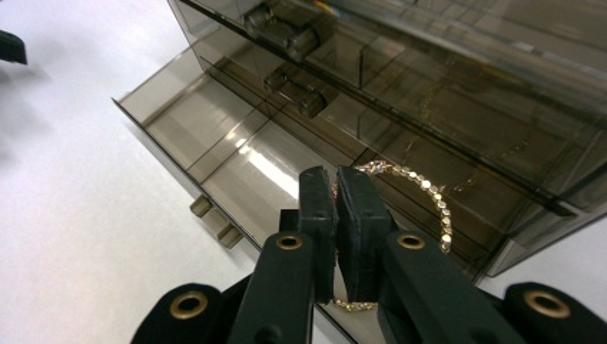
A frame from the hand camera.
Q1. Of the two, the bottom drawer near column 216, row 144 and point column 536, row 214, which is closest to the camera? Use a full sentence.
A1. Between point column 536, row 214 and the bottom drawer near column 216, row 144, the nearer to the camera turns out to be point column 536, row 214.

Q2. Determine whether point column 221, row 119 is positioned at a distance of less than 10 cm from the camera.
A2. No.

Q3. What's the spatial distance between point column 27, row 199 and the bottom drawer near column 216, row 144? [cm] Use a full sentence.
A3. The segment joining point column 27, row 199 and the bottom drawer near column 216, row 144 has a length of 13.4 cm.

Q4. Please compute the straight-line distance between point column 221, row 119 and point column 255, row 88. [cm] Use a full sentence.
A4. Going straight from point column 221, row 119 to point column 255, row 88 covers 4.1 cm.

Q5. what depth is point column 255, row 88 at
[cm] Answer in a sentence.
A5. The camera's distance to point column 255, row 88 comes out to 19.4 cm.

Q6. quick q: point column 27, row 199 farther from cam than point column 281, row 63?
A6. Yes.

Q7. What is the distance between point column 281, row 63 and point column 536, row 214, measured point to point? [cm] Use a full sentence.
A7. The estimated distance from point column 536, row 214 to point column 281, row 63 is 11.7 cm.

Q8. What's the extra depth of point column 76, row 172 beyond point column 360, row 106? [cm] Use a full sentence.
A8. How much farther point column 76, row 172 is than point column 360, row 106 from the camera: 8.9 cm.

